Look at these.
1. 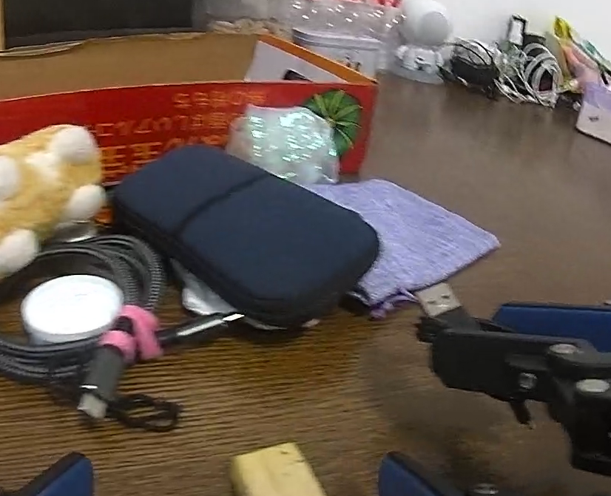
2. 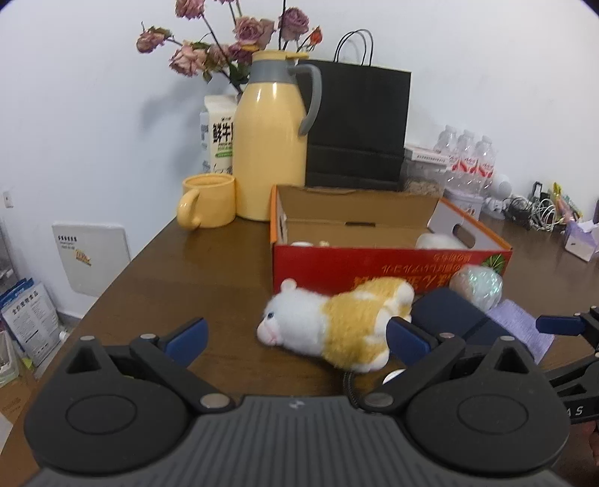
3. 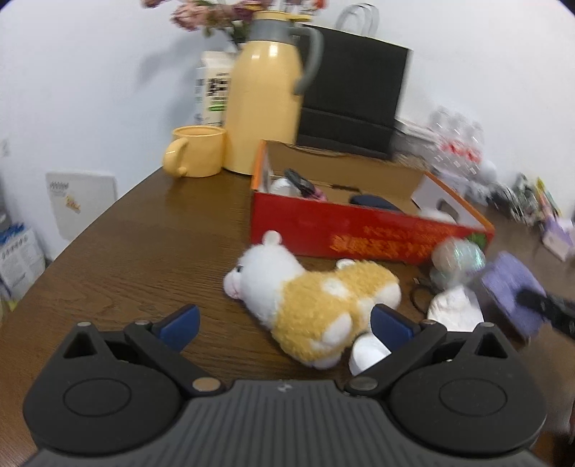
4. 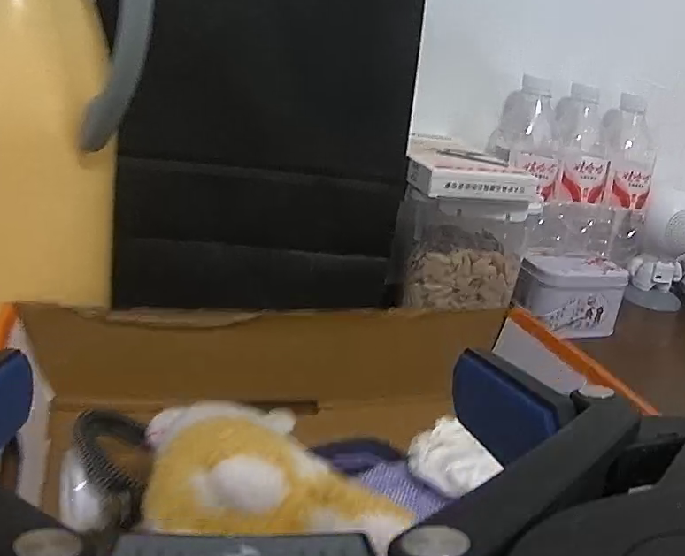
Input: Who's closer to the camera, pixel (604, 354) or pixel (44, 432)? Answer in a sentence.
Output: Pixel (44, 432) is in front.
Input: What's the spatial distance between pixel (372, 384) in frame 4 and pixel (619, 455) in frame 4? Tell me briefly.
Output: Just about 13.9 in.
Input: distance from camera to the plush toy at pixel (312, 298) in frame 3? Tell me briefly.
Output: Looks like 6.5 in.
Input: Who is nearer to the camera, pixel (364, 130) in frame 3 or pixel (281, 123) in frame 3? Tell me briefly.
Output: Pixel (281, 123) in frame 3, it seems.
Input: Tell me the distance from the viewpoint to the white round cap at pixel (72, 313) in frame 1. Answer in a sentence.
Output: Its depth is about 8.1 in.
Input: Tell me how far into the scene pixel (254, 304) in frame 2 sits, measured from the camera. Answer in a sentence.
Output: The camera is 11.9 in from pixel (254, 304) in frame 2.
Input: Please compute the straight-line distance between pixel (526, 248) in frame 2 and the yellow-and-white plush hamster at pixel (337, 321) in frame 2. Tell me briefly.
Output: 23.4 in or so.
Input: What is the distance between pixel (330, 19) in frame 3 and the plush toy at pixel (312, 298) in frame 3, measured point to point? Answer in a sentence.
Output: It's about 27.2 in.
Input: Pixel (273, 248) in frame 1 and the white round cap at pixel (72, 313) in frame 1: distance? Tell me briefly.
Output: Straight line: 3.4 in.
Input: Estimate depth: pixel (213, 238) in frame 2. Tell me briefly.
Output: Estimated at 17.4 in.
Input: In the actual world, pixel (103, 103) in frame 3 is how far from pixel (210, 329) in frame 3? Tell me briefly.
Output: Looks like 33.9 in.
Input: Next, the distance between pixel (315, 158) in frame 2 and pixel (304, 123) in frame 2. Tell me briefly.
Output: About 6.7 in, straight-line.
